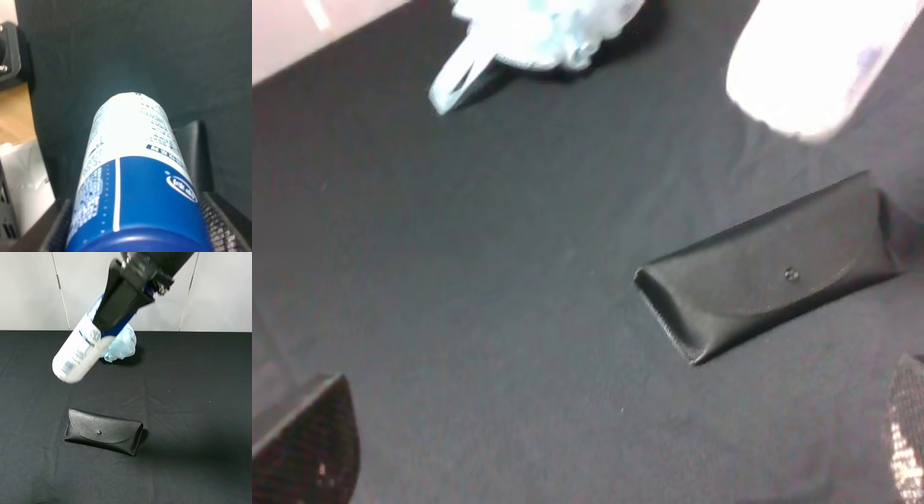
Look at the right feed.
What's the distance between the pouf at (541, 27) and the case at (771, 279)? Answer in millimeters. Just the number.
254
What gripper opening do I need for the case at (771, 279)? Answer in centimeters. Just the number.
7.0
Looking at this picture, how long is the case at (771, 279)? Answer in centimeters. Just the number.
18.1
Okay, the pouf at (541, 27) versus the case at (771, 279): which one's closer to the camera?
case
